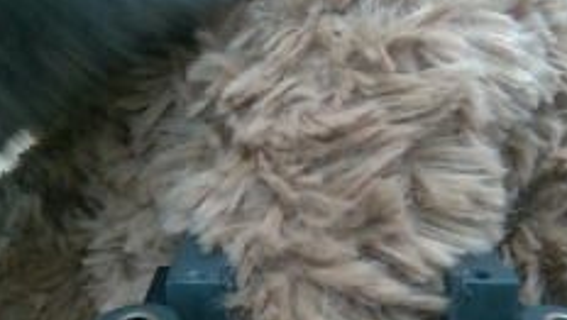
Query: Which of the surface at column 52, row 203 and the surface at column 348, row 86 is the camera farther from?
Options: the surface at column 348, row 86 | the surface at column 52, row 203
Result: the surface at column 52, row 203
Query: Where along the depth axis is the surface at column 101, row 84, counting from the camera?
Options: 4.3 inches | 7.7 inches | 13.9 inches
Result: 4.3 inches
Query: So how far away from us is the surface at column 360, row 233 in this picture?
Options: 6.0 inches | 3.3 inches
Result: 3.3 inches
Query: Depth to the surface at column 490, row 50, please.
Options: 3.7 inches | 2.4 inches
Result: 3.7 inches
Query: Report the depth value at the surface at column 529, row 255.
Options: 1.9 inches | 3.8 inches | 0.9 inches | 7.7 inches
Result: 3.8 inches
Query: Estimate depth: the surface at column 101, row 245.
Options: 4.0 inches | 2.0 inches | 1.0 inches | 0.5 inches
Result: 4.0 inches
